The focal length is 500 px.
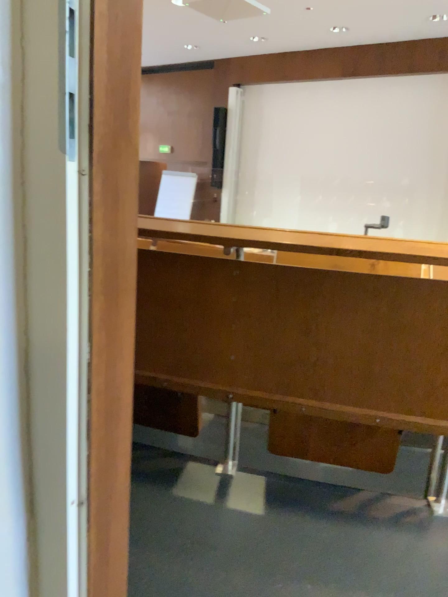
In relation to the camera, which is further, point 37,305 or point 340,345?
point 340,345

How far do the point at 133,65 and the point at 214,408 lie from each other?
1.55 meters

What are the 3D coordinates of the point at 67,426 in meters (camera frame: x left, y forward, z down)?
(0.17, 0.56, 0.15)

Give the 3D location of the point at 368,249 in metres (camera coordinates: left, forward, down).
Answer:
(-0.35, 1.20, -0.10)

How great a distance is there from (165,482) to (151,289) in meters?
0.58

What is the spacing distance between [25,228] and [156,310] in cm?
102

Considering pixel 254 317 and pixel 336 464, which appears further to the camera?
pixel 336 464

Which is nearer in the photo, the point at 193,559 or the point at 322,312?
the point at 193,559

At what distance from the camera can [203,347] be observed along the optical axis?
1527 millimetres

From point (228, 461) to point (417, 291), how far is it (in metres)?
0.80

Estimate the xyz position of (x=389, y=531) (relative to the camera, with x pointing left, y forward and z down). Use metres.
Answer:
(-0.45, 1.36, 0.65)

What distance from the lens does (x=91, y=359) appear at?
1.88ft

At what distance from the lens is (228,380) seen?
153 cm

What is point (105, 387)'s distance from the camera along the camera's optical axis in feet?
2.01

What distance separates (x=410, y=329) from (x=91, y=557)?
102 centimetres

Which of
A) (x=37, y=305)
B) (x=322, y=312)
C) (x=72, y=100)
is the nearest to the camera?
(x=72, y=100)

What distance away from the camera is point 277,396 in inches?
58.9

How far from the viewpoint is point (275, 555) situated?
124cm

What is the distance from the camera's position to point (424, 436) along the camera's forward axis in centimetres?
214

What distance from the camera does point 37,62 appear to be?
475mm

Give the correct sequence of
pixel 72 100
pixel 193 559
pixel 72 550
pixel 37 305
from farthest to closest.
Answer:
pixel 193 559 > pixel 72 550 > pixel 37 305 > pixel 72 100

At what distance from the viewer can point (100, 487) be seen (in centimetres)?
63

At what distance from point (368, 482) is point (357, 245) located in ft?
3.93
